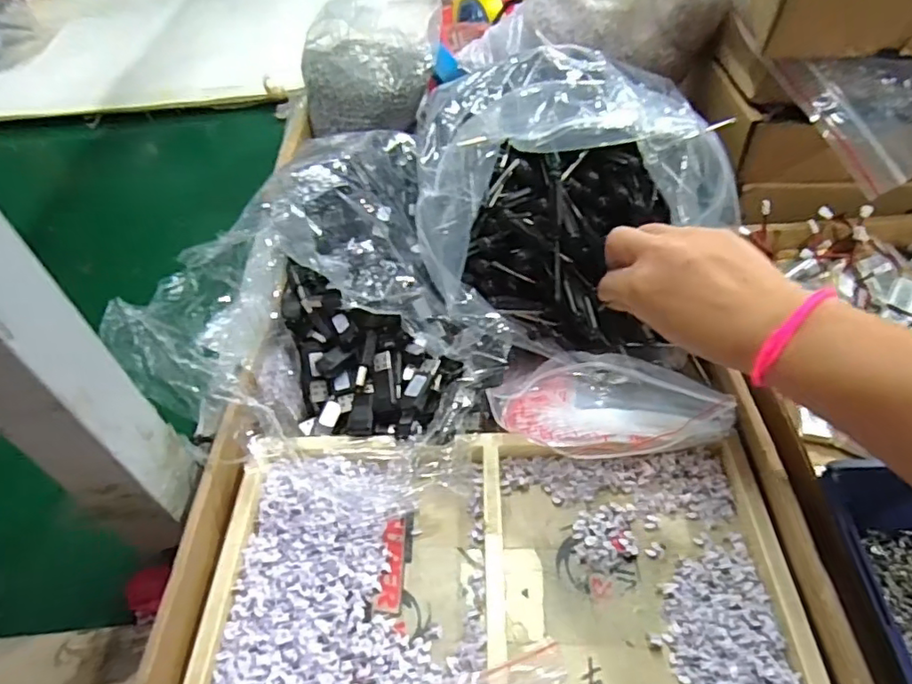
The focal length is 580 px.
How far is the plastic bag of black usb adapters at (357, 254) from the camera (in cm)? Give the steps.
Endpoints: (104, 344), (508, 346)
Physical span ≈ 28.6 cm
Span in pixels = sqrt((508 - 104)^2 + (346 - 344)^2) = 404 px
Distance from the camera = focal length * physical span / span in pixels = 580 * 28.6 / 404 = 41.1 cm
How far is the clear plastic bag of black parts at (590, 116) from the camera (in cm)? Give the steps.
Endpoints: (432, 282), (718, 135)
Physical span ≈ 24.0 cm
Span in pixels = sqrt((718 - 432)^2 + (282 - 135)^2) = 322 px
Distance from the camera = focal length * physical span / span in pixels = 580 * 24.0 / 322 = 43.2 cm
